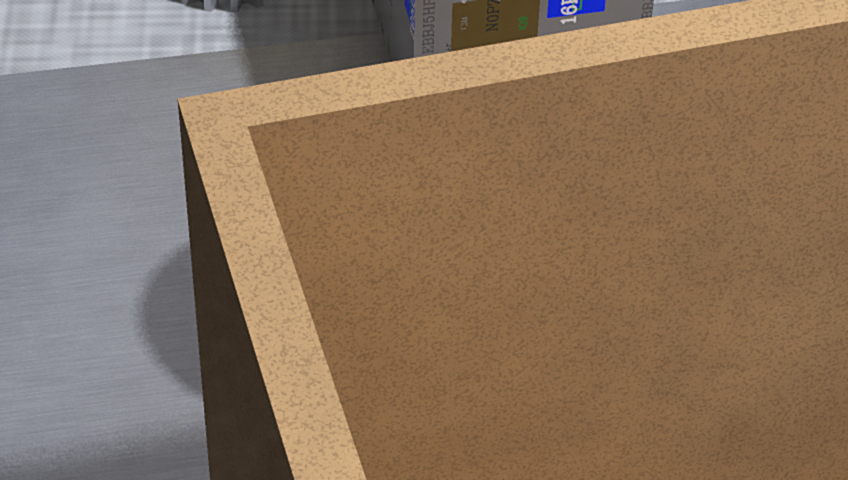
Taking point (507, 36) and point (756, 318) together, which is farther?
point (507, 36)

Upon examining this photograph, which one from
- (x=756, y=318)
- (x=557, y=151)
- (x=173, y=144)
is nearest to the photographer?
(x=557, y=151)

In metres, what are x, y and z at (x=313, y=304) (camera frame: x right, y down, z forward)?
(-0.024, 0.014, 0.464)

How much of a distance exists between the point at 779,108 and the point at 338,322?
0.106m

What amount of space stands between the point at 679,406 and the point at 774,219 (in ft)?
0.205

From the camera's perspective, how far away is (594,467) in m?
0.534

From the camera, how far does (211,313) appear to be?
441mm

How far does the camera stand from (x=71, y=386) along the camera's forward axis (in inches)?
23.54

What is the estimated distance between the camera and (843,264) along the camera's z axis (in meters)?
0.505

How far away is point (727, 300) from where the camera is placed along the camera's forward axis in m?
0.503

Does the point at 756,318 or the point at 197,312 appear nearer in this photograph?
the point at 197,312

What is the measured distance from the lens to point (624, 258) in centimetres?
48.2

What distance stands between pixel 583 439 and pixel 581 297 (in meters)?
0.052

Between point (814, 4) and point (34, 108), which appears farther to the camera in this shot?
point (34, 108)

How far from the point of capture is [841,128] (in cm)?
47.2

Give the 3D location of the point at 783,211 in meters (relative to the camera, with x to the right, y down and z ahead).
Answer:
(0.081, -0.006, 0.486)

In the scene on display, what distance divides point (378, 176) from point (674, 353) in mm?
105

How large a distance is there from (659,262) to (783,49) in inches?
2.44

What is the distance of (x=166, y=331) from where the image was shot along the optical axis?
613 millimetres

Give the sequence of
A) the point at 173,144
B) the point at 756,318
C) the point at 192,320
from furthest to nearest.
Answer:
the point at 173,144 → the point at 192,320 → the point at 756,318

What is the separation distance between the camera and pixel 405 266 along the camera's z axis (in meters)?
0.464

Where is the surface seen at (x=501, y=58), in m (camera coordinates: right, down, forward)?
(0.016, -0.037, 0.438)

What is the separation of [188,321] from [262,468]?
0.712 ft
